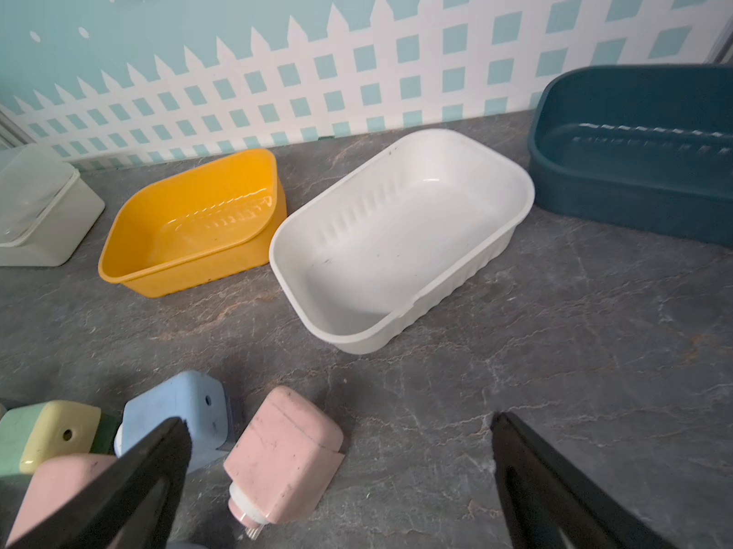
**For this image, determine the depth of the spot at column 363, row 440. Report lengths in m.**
0.269 metres

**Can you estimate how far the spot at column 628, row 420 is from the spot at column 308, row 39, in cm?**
52.4 centimetres

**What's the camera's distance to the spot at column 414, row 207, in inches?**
15.4 inches

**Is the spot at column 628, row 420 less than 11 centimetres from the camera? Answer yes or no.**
no

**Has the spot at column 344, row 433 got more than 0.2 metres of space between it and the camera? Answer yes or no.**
yes

